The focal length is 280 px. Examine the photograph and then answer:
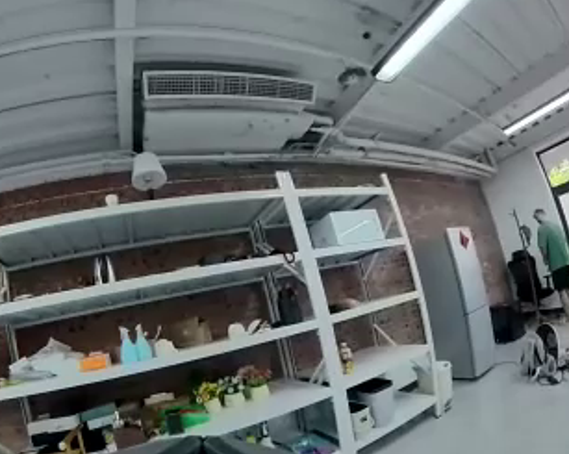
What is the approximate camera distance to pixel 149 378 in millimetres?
1528

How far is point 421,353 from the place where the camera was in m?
1.936

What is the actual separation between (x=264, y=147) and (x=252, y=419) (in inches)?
84.31

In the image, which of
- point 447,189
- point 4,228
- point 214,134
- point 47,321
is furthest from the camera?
point 447,189

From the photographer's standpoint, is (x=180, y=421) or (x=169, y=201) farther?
(x=169, y=201)

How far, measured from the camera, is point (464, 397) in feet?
6.829

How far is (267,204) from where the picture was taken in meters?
1.980

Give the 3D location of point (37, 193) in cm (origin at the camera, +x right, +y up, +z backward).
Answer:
(-181.9, 38.5, -168.4)

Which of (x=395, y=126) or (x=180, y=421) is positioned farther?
(x=395, y=126)

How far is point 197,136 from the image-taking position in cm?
210.4

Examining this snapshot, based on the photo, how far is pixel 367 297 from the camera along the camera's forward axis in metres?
2.614

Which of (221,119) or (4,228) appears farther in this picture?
(221,119)

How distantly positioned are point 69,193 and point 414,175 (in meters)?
4.051

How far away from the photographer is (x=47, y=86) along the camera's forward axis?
1.432 meters

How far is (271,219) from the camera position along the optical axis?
2.262m

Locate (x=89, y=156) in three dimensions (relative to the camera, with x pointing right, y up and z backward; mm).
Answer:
(-1403, 618, -1845)

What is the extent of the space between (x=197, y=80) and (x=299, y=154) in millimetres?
1241

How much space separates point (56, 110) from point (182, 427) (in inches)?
88.73

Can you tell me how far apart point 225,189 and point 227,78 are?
890 millimetres

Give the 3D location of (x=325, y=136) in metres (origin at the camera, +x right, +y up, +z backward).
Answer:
(0.370, 0.806, -2.630)

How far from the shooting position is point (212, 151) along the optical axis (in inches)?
92.36

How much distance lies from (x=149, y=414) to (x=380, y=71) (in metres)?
2.588

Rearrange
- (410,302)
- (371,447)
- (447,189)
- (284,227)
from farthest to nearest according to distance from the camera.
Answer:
(447,189)
(410,302)
(284,227)
(371,447)
